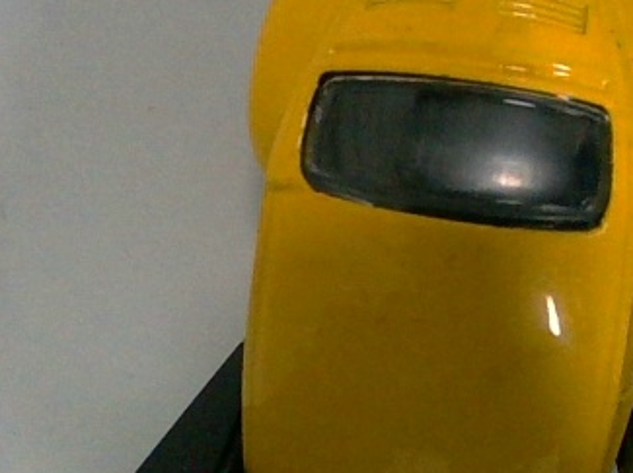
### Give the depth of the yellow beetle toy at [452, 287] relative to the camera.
It's about 6.9 centimeters away.

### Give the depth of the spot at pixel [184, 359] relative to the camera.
It's about 13.5 centimeters away.

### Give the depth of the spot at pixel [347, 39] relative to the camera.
It's about 7.1 centimeters away.

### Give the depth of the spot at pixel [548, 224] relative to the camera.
It's about 6.7 centimeters away.

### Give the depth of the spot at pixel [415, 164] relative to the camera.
It's about 6.9 centimeters away.

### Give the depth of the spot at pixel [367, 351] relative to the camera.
It's about 7.2 centimeters away.

